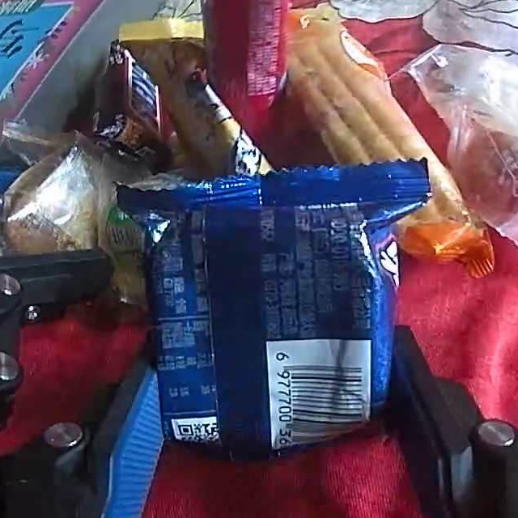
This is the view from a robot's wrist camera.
Give me the range from the camera to the blue cookie pack at (280, 300). No need to be exact.
Approximately 97 mm.
How wide must the gripper open to fit around the blue cookie pack at (280, 300)? No need to be exact.
Approximately 50 mm.
From the orange cracker pack at (369, 130), how far is the blue cookie pack at (280, 300)? No need to be exact.
Approximately 58 mm.
